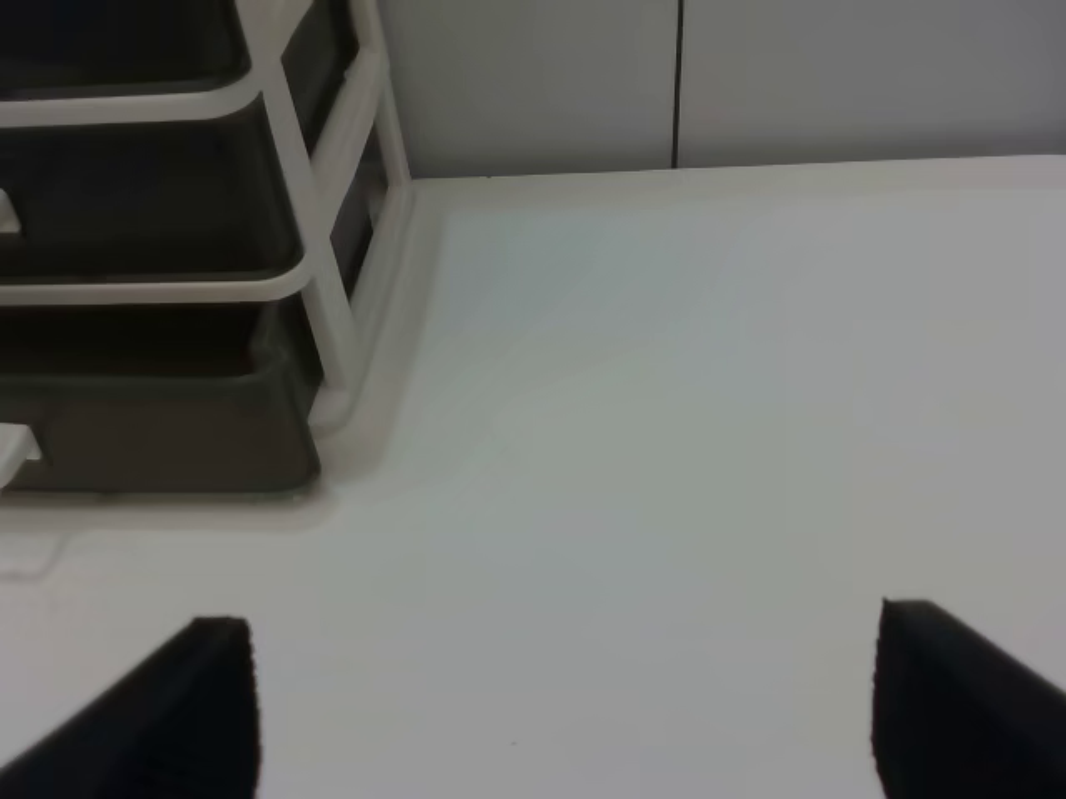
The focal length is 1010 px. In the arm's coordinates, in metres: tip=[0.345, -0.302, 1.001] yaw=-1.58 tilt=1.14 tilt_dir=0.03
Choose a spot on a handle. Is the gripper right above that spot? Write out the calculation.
Handle: pixel (20, 448)
Where the gripper would land: below the image
Gap right in the image ≈ -0.241 m
Gap up in the image ≈ 0.241 m
Image right, in the arm's axes = (cos(yaw), sin(yaw)) = (cos(-1.58), sin(-1.58)) = (-0.009, -1.000)
Image up, in the arm's axes = (-sin(yaw), cos(yaw)) = (1.000, -0.009)
Move = gap right × image right + gap up × image up = -0.241 × (-0.009, -1.000) + 0.241 × (1.000, -0.009) = (0.243, 0.239) m
Target = tip + move = (0.345, -0.302) + (0.243, 0.239) = (0.588, -0.063) m
Length of the move = √(0.243² + 0.239²) = 0.341 m
Lined up (within 0.02 m)? 0.341 ≥ 0.02, so no
